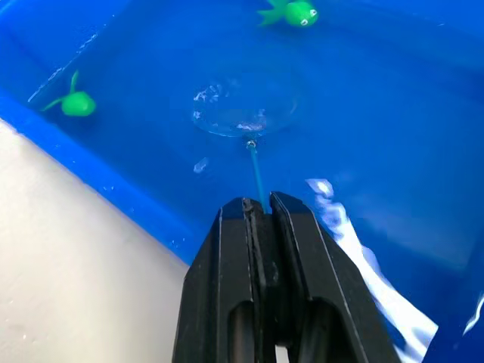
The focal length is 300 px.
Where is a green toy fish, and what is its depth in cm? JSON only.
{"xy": [299, 13], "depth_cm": 17.5}
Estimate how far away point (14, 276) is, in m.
0.181
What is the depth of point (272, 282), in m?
0.060
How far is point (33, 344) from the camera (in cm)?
16.4
